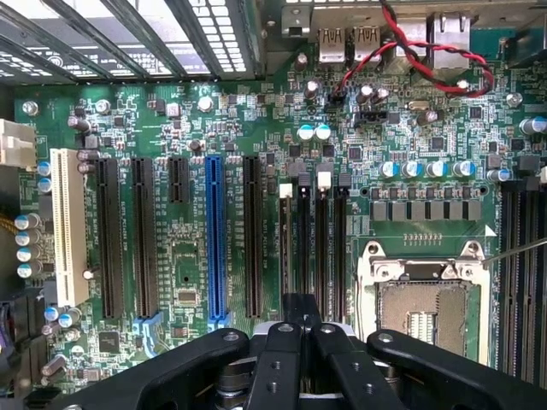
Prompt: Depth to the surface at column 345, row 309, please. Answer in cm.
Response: Roughly 19.0 cm from the viewpoint.

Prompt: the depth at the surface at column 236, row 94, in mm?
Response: It's roughly 189 mm from the lens.

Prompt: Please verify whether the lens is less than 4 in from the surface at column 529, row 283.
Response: no

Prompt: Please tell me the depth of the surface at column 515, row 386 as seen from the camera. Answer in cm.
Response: About 7.8 cm.

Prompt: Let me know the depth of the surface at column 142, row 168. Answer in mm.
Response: It's 182 mm away.

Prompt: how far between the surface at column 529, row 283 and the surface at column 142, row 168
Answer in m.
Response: That's roughly 0.224 m.

